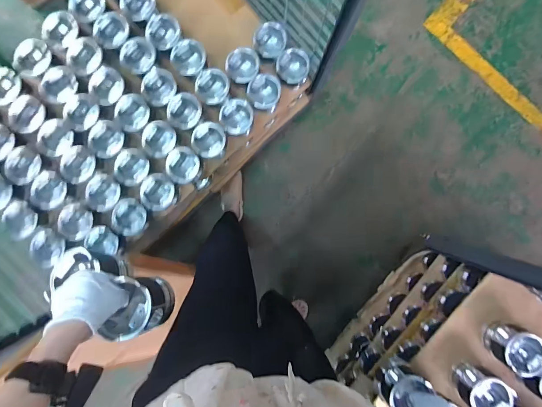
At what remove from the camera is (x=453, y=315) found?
2.757 feet

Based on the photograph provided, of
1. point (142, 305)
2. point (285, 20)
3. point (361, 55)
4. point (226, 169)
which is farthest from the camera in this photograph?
point (361, 55)

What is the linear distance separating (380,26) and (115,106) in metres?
1.10

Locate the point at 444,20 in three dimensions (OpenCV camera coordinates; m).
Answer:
(0.749, -0.788, 1.338)

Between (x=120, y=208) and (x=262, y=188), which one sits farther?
(x=262, y=188)

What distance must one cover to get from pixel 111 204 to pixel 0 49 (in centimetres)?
107.2

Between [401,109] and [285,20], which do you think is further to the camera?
[401,109]

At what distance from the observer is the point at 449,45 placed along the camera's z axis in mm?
1367

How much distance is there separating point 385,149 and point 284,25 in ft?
2.45

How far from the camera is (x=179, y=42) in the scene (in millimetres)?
940

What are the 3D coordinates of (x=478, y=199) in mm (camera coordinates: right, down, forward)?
(920, -17, 1387)

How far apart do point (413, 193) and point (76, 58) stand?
135.7cm

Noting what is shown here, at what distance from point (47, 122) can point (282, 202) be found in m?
0.87

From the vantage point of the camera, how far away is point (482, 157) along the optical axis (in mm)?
1395

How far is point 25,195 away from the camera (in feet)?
3.26

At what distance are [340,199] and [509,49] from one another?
3.303ft

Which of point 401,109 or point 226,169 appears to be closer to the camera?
point 226,169

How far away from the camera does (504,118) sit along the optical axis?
4.461ft

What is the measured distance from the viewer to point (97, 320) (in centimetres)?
50.0

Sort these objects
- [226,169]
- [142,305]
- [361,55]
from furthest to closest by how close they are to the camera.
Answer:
[361,55] > [226,169] > [142,305]

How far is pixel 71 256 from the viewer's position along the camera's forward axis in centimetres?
58.8

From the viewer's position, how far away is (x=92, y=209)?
930 mm

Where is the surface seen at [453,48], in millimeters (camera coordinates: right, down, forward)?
(804, -679, 1364)
